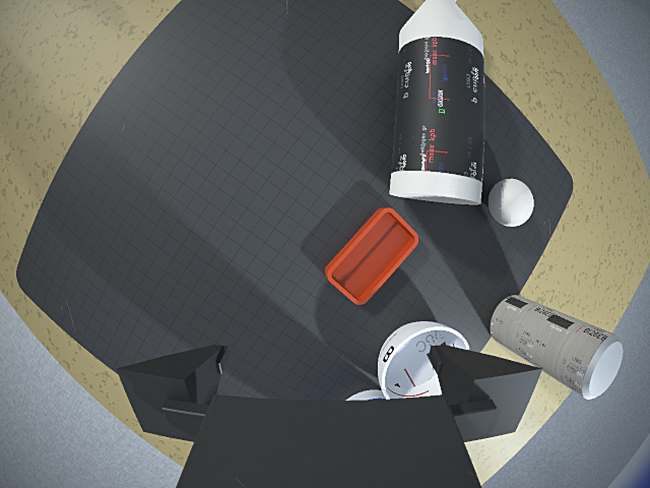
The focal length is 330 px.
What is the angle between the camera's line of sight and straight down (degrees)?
11°.
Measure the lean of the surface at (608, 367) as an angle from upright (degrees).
90°.
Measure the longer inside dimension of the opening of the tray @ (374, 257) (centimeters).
6.8 cm.
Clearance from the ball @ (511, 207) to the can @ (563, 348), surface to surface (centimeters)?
7.3 cm.
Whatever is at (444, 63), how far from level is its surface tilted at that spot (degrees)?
24°.
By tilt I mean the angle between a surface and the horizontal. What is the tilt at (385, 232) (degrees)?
0°.
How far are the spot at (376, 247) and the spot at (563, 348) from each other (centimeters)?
17.3 cm.
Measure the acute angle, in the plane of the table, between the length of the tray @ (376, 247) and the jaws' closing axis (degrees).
47°.
